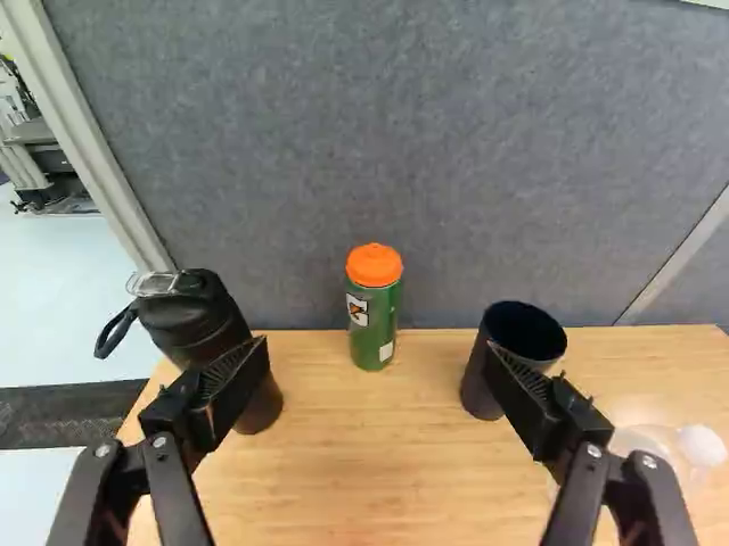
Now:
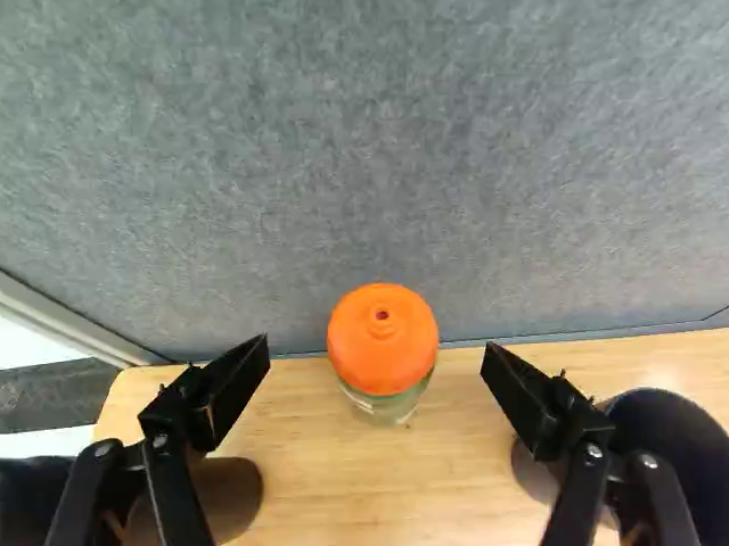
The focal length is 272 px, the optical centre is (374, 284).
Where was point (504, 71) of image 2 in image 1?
[425, 154]
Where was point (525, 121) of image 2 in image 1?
[438, 173]
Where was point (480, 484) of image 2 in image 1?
[437, 407]
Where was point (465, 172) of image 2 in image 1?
[415, 195]
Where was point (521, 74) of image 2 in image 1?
[432, 155]
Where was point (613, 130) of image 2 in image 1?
[478, 179]
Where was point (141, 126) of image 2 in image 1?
[280, 164]
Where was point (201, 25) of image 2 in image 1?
[317, 132]
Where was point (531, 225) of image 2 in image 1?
[455, 229]
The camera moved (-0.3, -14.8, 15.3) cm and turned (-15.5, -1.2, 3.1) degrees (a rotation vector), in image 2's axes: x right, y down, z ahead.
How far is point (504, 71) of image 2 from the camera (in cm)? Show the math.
In image 1: (425, 154)
Lens distortion: small
With the camera's turn undone = (425, 154) rotated by (15.5, 1.2, -3.1) degrees = (431, 43)
Shift in x = 431 - 504 = -73 px
Pixels from centre = 431 - 374 = 57 px
Depth = (focal length × move right - pixels from centre × move ahead) / shift = (272 × (-0.3) - 57 × 15.3) / (-73) = (-81.6 - 872.1) / (-73) = -953.7 / (-73) = 13.1 cm
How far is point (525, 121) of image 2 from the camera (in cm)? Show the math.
In image 1: (438, 173)
Lens distortion: small
With the camera's turn undone = (438, 173) rotated by (15.5, 1.2, -3.1) degrees = (446, 68)
Shift in x = 446 - 525 = -79 px
Pixels from centre = 446 - 374 = 72 px
Depth = (focal length × move right - pixels from centre × move ahead) / shift = (272 × (-0.3) - 72 × 15.3) / (-79) = (-81.6 - 1101.6) / (-79) = -1183.2 / (-79) = 15.0 cm
